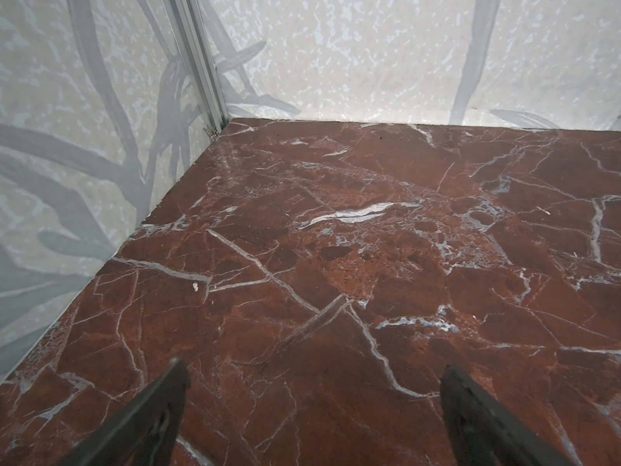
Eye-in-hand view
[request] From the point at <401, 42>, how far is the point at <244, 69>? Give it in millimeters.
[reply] Roughly 236 millimeters
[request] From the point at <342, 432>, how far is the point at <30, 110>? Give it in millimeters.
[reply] Roughly 347 millimeters
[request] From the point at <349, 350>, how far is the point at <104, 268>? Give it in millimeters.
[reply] Roughly 229 millimeters
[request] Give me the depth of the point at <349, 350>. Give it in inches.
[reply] Roughly 7.0 inches
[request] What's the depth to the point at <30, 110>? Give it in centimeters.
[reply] Roughly 23.3 centimeters
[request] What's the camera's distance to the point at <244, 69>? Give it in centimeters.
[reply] Roughly 41.4 centimeters
